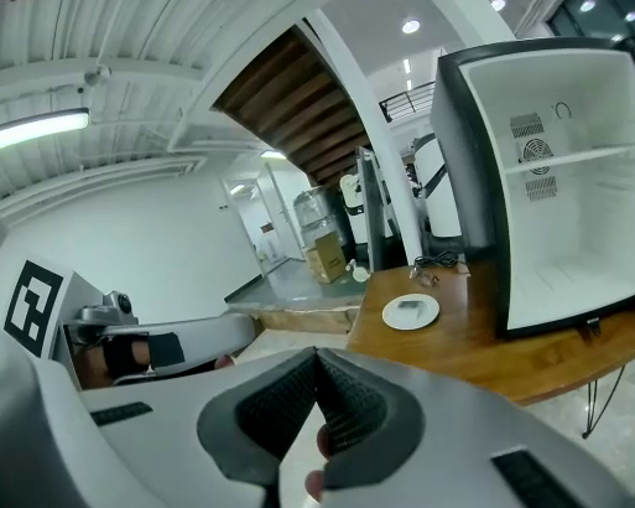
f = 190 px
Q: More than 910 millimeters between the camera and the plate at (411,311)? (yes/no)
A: no
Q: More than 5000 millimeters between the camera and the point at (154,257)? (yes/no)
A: no
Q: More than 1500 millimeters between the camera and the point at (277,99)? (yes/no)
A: yes
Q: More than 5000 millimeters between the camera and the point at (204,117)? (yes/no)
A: no
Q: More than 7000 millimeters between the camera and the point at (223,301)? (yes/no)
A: no
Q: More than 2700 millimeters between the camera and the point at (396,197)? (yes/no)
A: no
